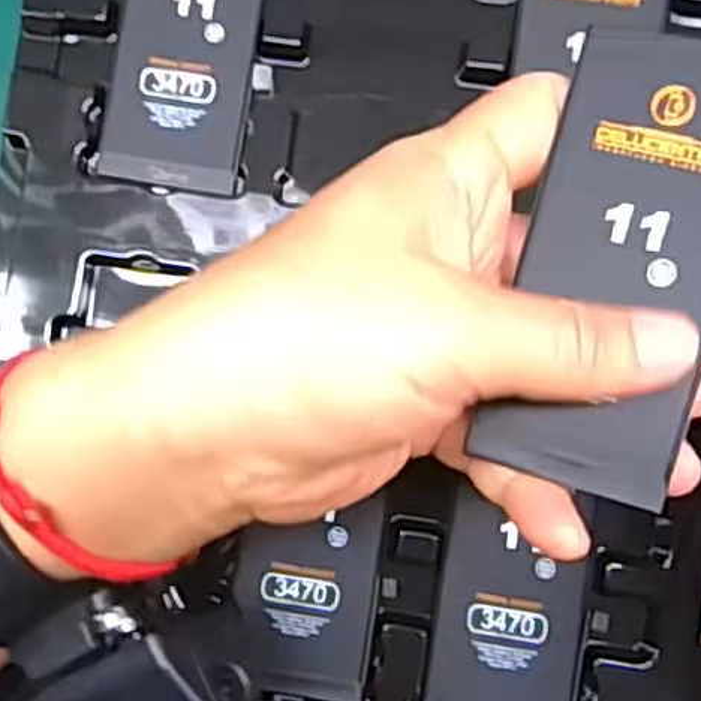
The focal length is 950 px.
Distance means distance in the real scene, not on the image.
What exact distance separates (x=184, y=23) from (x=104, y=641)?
0.614 feet

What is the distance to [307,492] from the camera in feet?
0.66

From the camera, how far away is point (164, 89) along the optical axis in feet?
0.96

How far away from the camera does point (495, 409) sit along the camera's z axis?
21.5cm

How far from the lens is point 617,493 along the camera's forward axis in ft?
0.68

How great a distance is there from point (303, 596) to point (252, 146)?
0.454 feet

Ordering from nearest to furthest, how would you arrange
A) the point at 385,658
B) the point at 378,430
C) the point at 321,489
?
1. the point at 378,430
2. the point at 321,489
3. the point at 385,658

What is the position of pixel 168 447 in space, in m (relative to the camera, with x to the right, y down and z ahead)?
(-0.036, 0.019, 0.184)

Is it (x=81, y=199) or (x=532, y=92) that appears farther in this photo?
(x=81, y=199)

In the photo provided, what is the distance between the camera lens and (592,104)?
0.22 m

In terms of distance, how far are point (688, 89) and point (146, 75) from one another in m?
0.16

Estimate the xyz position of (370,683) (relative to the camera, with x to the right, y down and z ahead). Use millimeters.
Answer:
(6, 99, 279)

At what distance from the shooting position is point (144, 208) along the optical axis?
0.29 metres

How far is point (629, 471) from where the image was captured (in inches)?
8.16

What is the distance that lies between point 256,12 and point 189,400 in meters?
0.16

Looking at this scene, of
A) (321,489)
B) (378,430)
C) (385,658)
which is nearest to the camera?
(378,430)

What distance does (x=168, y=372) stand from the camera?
0.18 m

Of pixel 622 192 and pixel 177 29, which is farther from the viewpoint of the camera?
pixel 177 29

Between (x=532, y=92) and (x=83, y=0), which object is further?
(x=83, y=0)

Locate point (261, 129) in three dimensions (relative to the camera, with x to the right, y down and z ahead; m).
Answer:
(-0.028, -0.068, 0.295)

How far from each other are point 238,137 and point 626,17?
12.3cm

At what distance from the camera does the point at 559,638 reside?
0.28m
